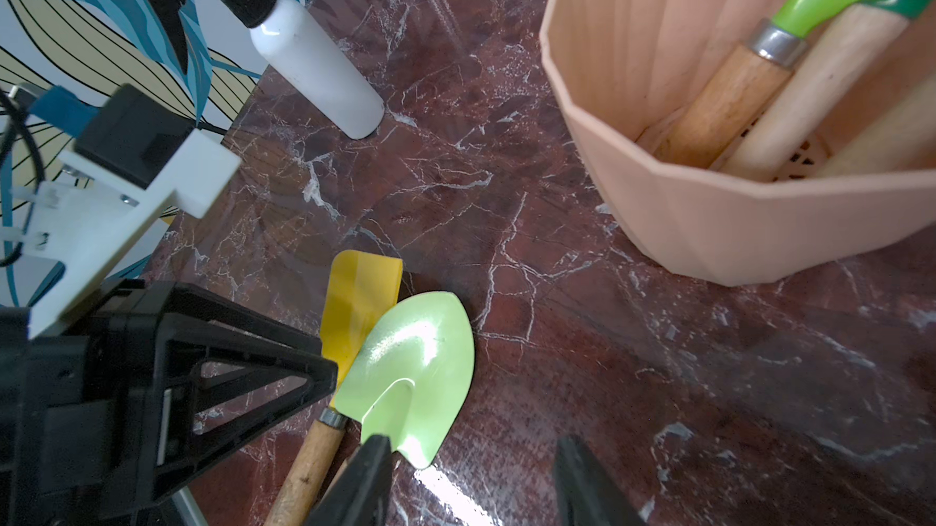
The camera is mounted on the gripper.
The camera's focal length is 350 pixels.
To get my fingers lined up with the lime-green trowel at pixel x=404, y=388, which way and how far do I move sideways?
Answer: Probably 4.4 cm to the left.
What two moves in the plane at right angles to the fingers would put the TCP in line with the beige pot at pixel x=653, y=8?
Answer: Approximately 8.4 cm to the right and 10.9 cm up.
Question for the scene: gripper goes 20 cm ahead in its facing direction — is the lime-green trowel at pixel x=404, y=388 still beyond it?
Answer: No.
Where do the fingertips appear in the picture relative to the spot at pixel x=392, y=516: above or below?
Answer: The fingertips appear above the spot at pixel x=392, y=516 in the picture.
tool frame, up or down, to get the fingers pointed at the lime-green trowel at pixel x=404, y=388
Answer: For pointing at the lime-green trowel at pixel x=404, y=388, the required vertical shift in gripper coordinates is down.
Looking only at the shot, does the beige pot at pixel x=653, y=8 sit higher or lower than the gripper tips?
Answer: In the shot, the beige pot at pixel x=653, y=8 appears higher than the gripper tips.
